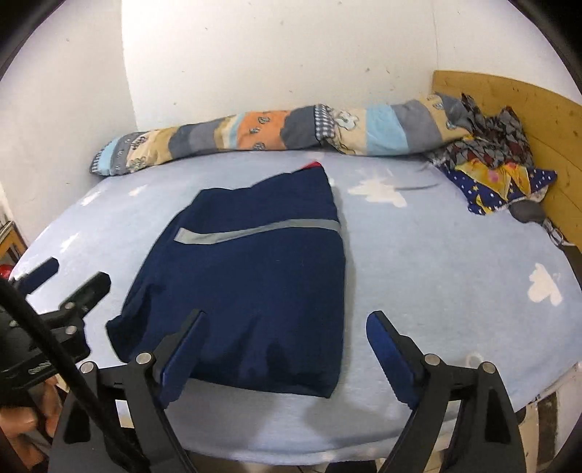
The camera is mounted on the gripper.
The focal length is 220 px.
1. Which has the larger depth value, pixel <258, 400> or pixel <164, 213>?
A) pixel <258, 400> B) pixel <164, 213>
B
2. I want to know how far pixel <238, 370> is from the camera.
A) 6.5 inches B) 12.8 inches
A
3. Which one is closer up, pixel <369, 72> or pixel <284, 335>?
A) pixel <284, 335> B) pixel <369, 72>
A
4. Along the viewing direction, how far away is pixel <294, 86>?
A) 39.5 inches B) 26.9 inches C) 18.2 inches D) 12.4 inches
A
